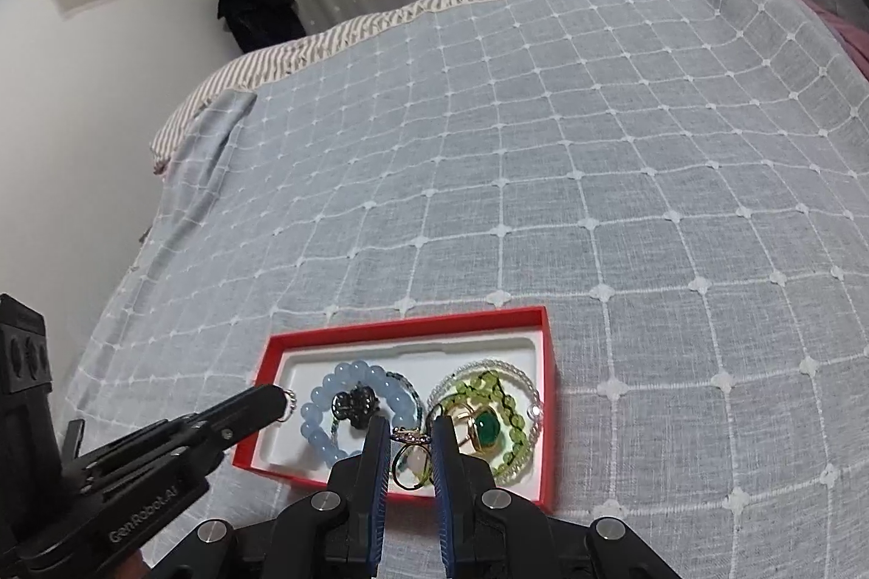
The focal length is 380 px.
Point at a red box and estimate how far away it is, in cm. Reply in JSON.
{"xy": [405, 328], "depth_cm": 20.8}
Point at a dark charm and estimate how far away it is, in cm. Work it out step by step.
Pixel: (353, 402)
Endpoints: (344, 419), (367, 386)
Size in the image = sqrt((367 - 344)**2 + (419 - 386)**2) = 40 px
Actual size ~ 2.2 cm
Distance from the camera = focal length * actual size / size in the image = 380 * 2.2 / 40 = 20.9 cm
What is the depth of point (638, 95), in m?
0.336
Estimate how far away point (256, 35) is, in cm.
184.4
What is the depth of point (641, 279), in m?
0.219
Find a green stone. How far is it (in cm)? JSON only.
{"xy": [488, 426], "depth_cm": 16.4}
